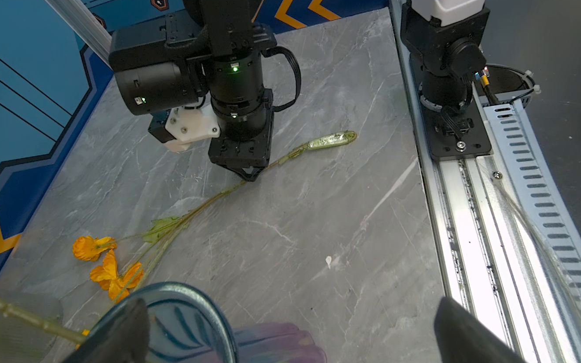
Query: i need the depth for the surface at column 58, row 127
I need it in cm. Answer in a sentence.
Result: The camera sees the surface at column 58, row 127 at a depth of 67.2cm.
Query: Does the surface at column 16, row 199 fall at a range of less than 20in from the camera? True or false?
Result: false
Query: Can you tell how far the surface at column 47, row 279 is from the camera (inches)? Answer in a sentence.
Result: The surface at column 47, row 279 is at a depth of 19.6in.
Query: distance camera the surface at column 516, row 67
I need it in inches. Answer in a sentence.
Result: In camera coordinates, the surface at column 516, row 67 has a depth of 16.1in.
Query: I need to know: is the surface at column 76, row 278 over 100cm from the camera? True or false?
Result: false
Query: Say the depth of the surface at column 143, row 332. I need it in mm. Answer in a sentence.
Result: The distance between the lens and the surface at column 143, row 332 is 93mm.
